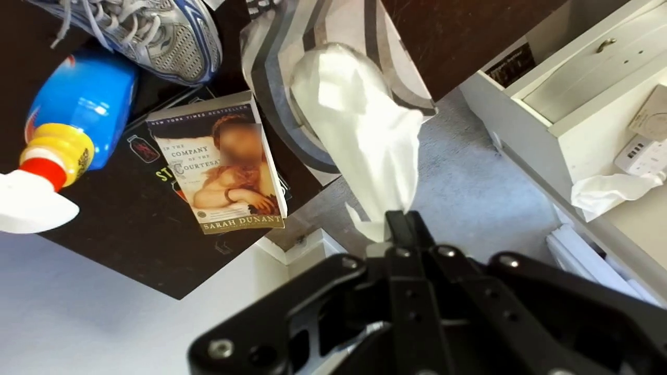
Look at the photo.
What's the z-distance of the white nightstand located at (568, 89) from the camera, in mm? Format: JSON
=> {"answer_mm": 906}
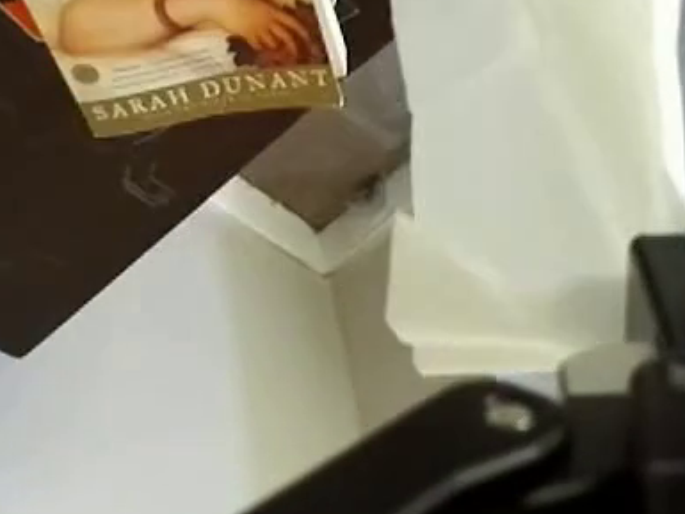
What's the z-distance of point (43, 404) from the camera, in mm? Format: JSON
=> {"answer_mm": 1254}
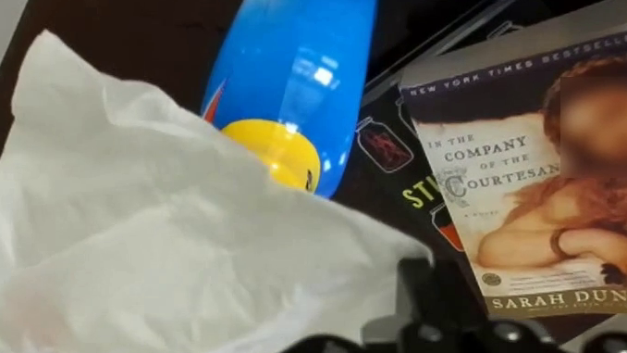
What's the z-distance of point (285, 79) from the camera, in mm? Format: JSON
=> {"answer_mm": 304}
